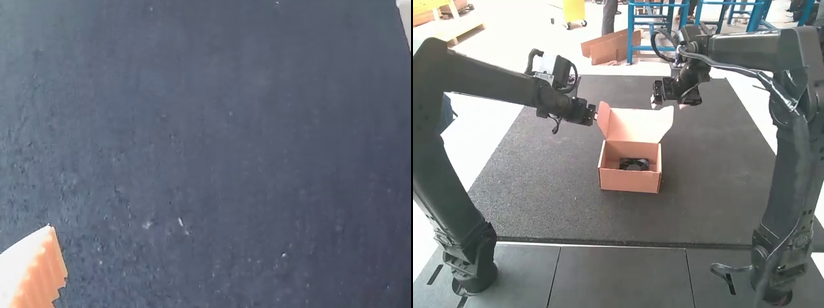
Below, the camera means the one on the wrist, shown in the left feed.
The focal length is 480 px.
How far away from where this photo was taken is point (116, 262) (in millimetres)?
267

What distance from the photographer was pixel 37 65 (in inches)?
12.99

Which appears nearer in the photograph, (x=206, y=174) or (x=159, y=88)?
(x=206, y=174)

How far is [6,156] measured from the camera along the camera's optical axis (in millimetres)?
301

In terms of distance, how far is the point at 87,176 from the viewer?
0.952 ft

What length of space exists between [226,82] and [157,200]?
91mm

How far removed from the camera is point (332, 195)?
0.274 metres

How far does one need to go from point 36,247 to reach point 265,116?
0.205 m

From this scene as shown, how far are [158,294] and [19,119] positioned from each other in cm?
15.7

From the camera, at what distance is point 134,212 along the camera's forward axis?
0.279 meters

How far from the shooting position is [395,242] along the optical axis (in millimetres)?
259

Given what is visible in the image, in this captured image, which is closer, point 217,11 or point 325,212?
point 325,212

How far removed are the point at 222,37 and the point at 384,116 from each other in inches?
4.89

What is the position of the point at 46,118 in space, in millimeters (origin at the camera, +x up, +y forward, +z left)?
(25, 310, 111)

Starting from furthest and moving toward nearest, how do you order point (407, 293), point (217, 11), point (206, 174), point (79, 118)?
point (217, 11) → point (79, 118) → point (206, 174) → point (407, 293)

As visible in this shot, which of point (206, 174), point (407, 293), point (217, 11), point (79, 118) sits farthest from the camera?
point (217, 11)

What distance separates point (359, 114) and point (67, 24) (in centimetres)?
22.7

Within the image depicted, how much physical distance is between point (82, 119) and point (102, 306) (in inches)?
4.86

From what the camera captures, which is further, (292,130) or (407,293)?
(292,130)

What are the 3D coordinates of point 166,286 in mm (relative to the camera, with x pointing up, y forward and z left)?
(-74, 259, 23)

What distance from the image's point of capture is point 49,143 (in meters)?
0.302

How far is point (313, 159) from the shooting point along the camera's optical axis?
284 mm

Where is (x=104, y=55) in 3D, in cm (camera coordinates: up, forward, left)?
(7.0, 32.8, 7.4)
